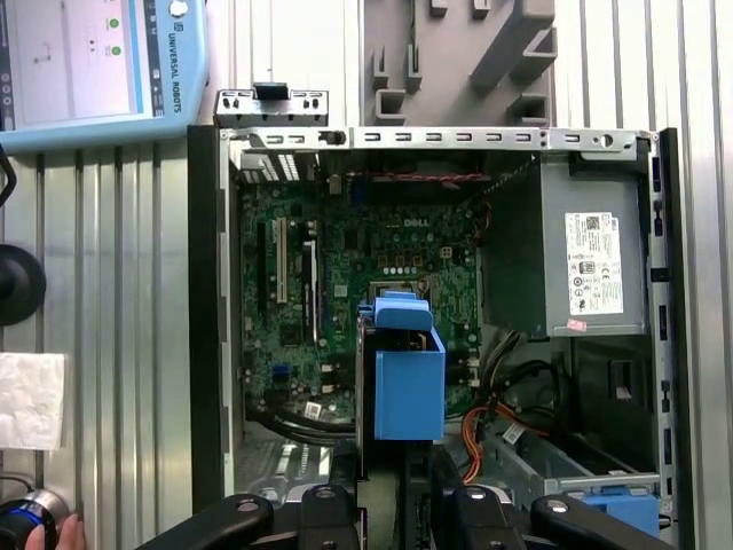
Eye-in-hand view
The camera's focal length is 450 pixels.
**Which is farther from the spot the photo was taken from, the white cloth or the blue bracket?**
The white cloth

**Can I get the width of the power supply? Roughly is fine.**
Around 15 cm

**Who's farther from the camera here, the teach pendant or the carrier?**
The teach pendant

